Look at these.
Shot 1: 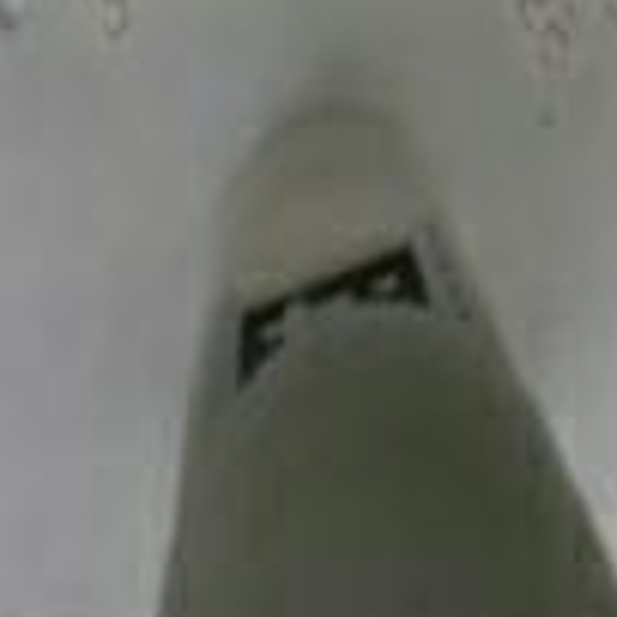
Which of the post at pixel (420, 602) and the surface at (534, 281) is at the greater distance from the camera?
surface at (534, 281)
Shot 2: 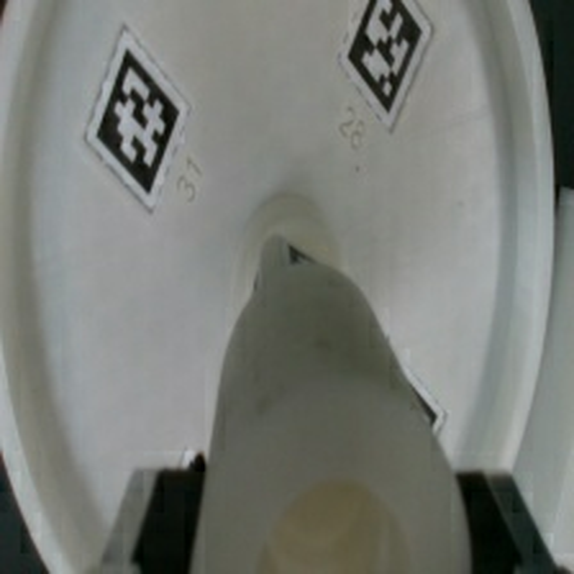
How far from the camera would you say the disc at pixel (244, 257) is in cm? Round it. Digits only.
16
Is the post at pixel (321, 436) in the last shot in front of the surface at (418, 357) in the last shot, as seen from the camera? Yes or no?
Yes.
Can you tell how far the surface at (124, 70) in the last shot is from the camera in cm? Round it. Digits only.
14
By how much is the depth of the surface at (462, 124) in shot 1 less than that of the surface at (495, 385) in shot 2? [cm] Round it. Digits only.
4
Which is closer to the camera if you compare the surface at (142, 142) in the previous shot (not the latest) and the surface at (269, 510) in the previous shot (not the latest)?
surface at (269, 510) in the previous shot (not the latest)
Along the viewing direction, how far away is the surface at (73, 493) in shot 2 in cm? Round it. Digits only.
15
